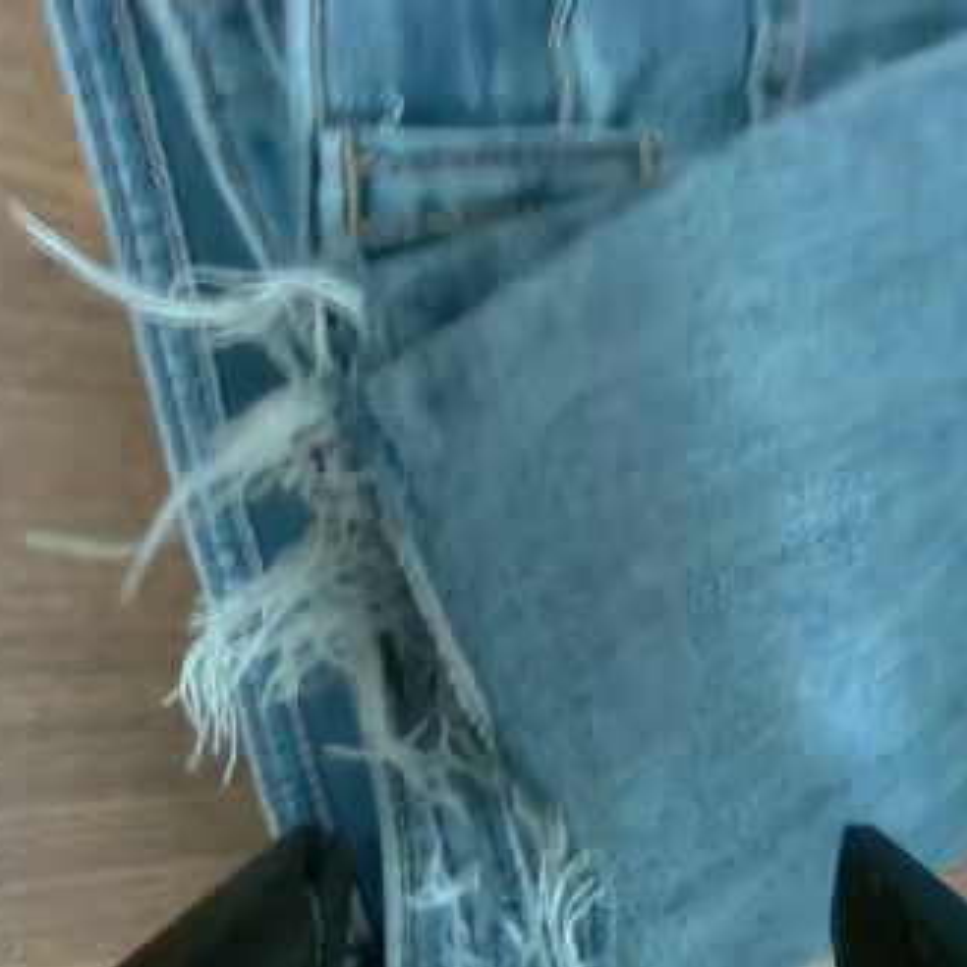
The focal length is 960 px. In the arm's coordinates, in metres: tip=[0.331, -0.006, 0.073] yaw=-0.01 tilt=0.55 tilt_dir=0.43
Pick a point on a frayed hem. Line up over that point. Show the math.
Frayed hem: pixel (343, 635)
Spot straight below the gripper: (386, 657)
Gap right in the picture ≈ -0.006 m
Gap up in the picture ≈ 0.005 m
Picture right, in the arm's axes = (cos(yaw), sin(yaw)) = (cos(-0.01), sin(-0.01)) = (1.000, -0.010)
Picture up, in the arm's axes = (-sin(yaw), cos(yaw)) = (0.010, 1.000)
Move = gap right × picture right + gap up × picture up = -0.006 × (1.000, -0.010) + 0.005 × (0.010, 1.000) = (-0.006, 0.005) m
Goal = tip + move = (0.331, -0.006) + (-0.006, 0.005) = (0.325, -0.001) m
Length of the move = √((-0.006)² + 0.005²) = 0.008 m
Lined up before moving (within 0.02 m)? 0.008 < 0.02, so yes
